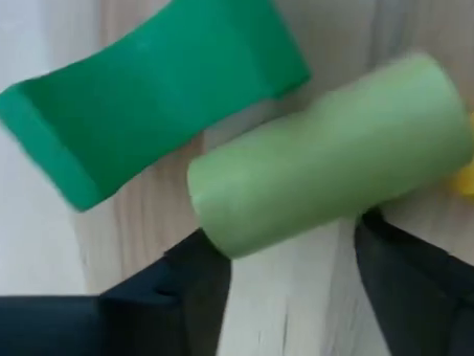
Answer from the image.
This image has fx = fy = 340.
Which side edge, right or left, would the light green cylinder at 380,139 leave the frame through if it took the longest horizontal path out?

left

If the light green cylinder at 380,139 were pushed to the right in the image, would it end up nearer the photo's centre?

no

